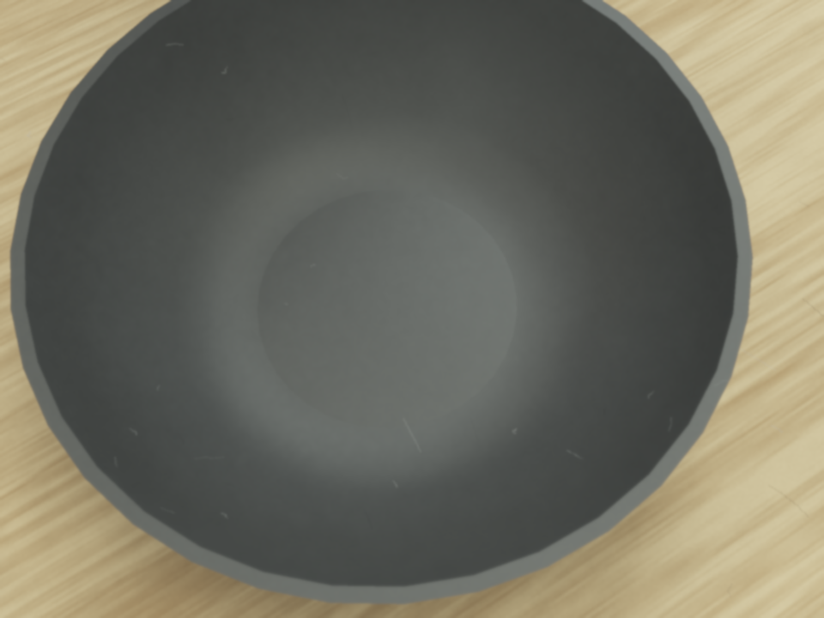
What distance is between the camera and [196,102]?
25.2 centimetres

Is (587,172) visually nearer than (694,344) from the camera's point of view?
No

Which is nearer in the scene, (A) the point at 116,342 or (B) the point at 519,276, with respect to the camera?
(A) the point at 116,342

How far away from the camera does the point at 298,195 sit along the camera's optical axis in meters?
0.265

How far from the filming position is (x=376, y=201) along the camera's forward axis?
0.264 m

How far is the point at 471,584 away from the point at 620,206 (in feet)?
0.331

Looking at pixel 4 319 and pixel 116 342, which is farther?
pixel 4 319

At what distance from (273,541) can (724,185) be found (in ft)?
0.385

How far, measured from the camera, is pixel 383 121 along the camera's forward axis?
267mm

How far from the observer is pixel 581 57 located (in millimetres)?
245

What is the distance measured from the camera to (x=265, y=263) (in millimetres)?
258

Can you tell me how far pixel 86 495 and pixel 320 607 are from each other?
0.060 meters

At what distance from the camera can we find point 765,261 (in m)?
0.261

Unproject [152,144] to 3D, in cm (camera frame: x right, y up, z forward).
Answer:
(-6.1, 3.9, 24.7)

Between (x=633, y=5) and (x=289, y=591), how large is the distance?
18.9 cm

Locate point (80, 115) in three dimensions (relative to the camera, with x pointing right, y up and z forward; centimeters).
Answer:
(-7.2, 4.2, 23.0)

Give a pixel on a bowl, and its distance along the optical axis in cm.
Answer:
(380, 285), 25.5 cm

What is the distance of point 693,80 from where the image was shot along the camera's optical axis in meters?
0.282
